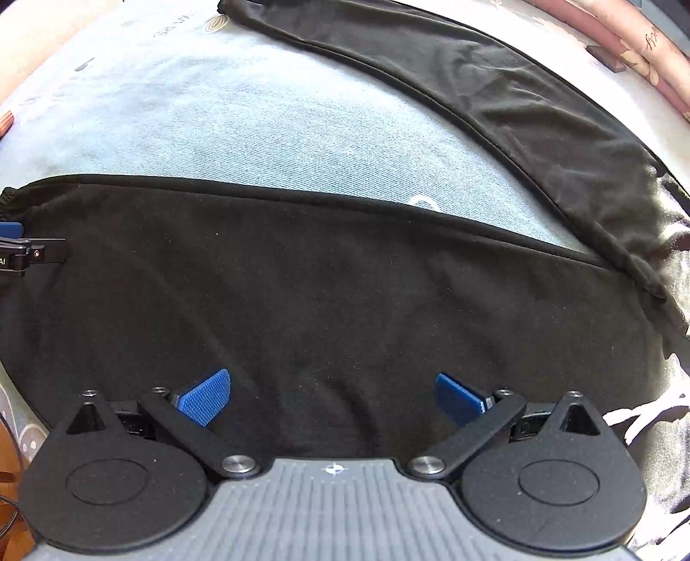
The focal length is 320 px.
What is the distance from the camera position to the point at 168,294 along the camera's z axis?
0.175 m

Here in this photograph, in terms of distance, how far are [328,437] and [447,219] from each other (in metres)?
0.143

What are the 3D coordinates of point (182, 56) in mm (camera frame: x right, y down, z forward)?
(-185, -283, 262)

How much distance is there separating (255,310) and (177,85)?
261 millimetres

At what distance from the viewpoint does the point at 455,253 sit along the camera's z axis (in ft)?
0.605

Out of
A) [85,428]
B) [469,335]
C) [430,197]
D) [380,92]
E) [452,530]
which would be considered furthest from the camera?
[380,92]

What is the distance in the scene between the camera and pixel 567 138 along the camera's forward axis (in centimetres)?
23.0

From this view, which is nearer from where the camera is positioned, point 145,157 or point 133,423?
point 133,423

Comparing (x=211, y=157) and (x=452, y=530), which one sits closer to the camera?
(x=452, y=530)

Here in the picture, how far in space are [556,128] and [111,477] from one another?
0.379 m

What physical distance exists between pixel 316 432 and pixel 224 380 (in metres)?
0.060

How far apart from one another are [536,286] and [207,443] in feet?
0.657

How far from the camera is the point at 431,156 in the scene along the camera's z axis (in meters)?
0.212

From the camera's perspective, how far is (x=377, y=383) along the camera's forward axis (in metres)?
0.164

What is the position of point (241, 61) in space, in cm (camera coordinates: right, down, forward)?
(-10.1, -24.0, 25.0)

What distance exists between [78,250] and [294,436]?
0.687 feet

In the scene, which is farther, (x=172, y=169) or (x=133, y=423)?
(x=172, y=169)

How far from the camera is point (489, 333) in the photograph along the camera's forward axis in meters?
0.172

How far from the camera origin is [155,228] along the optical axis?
0.188m

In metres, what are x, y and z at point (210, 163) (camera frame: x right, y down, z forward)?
(-0.095, -0.099, 0.208)

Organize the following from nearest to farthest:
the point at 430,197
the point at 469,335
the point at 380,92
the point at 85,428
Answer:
the point at 85,428 → the point at 469,335 → the point at 430,197 → the point at 380,92

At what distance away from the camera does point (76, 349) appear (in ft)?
0.539

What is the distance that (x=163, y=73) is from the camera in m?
0.252
